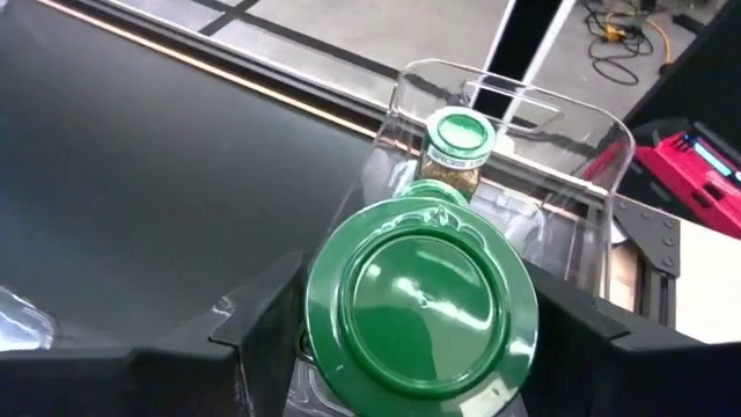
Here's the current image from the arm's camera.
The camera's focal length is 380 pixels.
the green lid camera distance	7.4 centimeters
